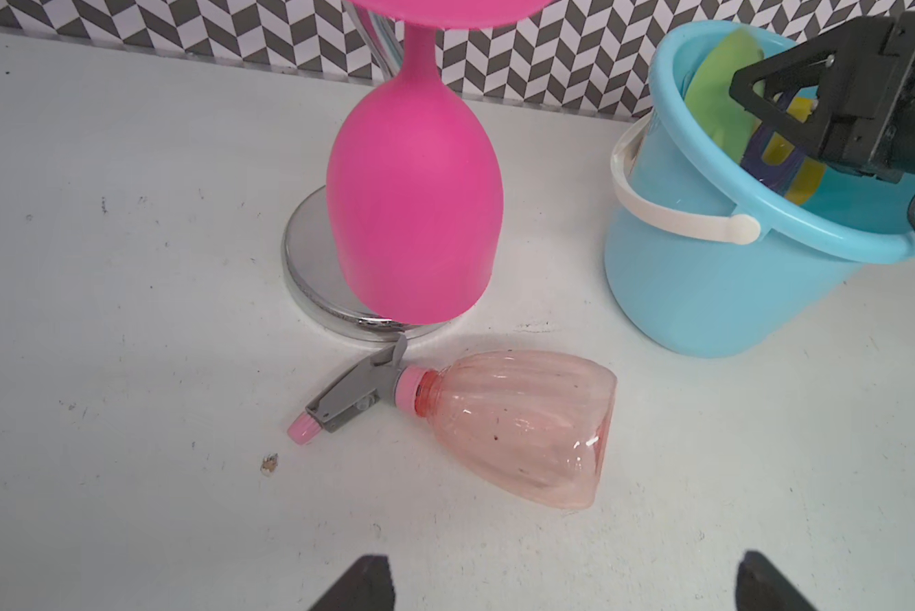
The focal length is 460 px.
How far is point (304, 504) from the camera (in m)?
0.279
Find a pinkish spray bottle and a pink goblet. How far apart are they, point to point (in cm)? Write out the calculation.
Pinkish spray bottle: pixel (517, 432), depth ≈ 27.0 cm
Pink goblet: pixel (411, 202), depth ≈ 18.1 cm
Offset across the image ≈ 11.7 cm
Depth offset = 27.0 − 18.1 = 8.9 cm
Distance = √(offset across the image² + depth offset²) = √(11.7² + 8.9²) = 14.7 cm
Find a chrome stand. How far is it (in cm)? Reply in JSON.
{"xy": [311, 281], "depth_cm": 34.2}
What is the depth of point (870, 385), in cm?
45.4
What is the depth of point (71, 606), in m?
0.231
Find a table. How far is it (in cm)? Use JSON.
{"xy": [54, 181], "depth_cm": 35.3}
